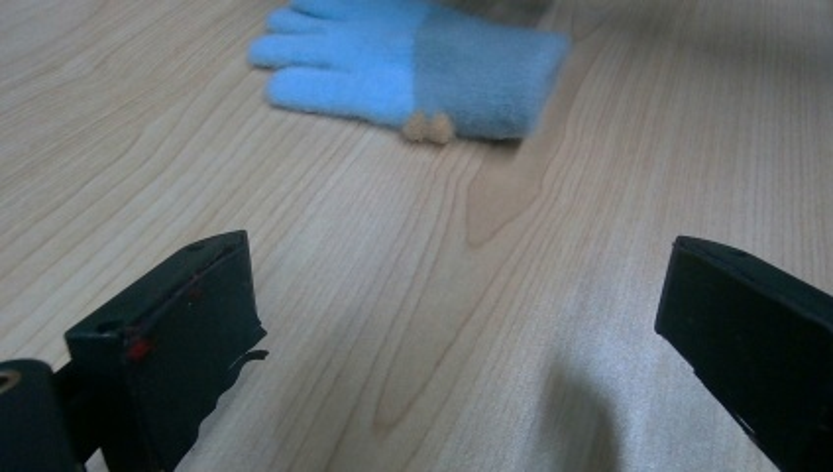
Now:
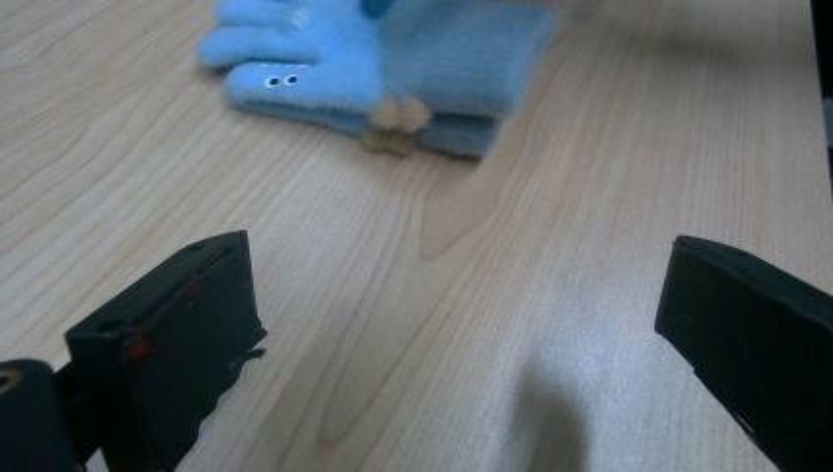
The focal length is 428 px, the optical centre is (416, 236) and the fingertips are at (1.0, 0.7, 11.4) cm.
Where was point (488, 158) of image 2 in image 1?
[529, 144]
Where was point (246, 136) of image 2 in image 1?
[290, 133]
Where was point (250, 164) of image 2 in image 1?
[295, 159]
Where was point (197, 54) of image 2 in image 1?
[242, 58]
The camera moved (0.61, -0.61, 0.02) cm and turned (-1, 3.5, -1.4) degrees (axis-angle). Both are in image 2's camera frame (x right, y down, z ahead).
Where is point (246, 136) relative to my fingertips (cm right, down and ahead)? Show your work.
In image 1: (290, 133)
Lens distortion: small
Without the rotation = (290, 133) rotated by (1, -3.5, 1.4) degrees = (263, 119)
Parallax in x = 263 - 246 = 17 px
Pixels from centre = 263 - 416 = -153 px
Depth = (focal length * move right - pixels from centre * move ahead) / parallax = (428 * 0.61 - (-153) * 0.02) / 17 = (261.08 - (-3.06)) / 17 = 264.14 / 17 = 15.5 cm
Right of the camera = (x - centre x) * depth / focal length = (246 - 416) * 15.5 / 428 = -6.2 cm
Down from the camera = (y - centre y) * depth / focal length = (136 - 236) * 15.5 / 428 = -3.6 cm
From the fingertips = (right, down, depth) - fingertips = (-6.2, -3.6, 15.5) - (1.0, 0.7, 11.4) = (-7.2, -4.3, 4.1) cm
Between the fingers? no
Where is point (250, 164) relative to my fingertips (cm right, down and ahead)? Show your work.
In image 1: (295, 159)
Lens distortion: small
Without the rotation = (295, 159) rotated by (1, -3.5, 1.4) degrees = (268, 146)
Parallax in x = 268 - 250 = 18 px
Pixels from centre = 268 - 416 = -148 px
Depth = (focal length * move right - pixels from centre * move ahead) / parallax = (428 * 0.61 - (-148) * 0.02) / 18 = (261.08 - (-2.96)) / 18 = 264.04 / 18 = 14.7 cm
Right of the camera = (x - centre x) * depth / focal length = (250 - 416) * 14.7 / 428 = -5.7 cm
Down from the camera = (y - centre y) * depth / focal length = (164 - 236) * 14.7 / 428 = -2.5 cm
From the fingertips = (right, down, depth) - fingertips = (-5.7, -2.5, 14.7) - (1.0, 0.7, 11.4) = (-6.7, -3.2, 3.3) cm
Between the fingers? no
